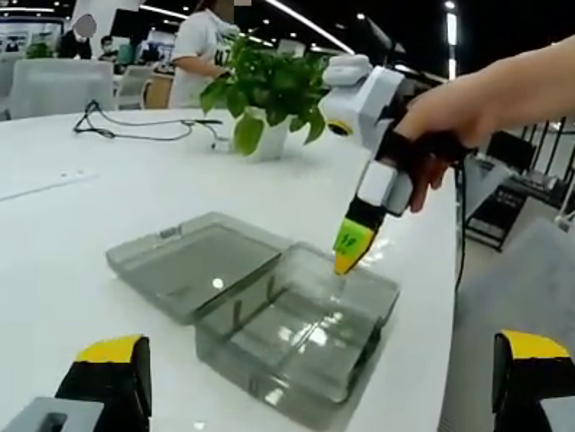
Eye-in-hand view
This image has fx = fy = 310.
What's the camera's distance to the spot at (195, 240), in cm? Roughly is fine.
32
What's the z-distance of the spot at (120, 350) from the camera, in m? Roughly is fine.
0.09
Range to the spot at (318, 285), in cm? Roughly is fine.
32
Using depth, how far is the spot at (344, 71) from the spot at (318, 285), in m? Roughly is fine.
0.22
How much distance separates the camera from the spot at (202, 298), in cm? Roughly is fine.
24
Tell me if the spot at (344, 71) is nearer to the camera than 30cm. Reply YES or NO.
YES
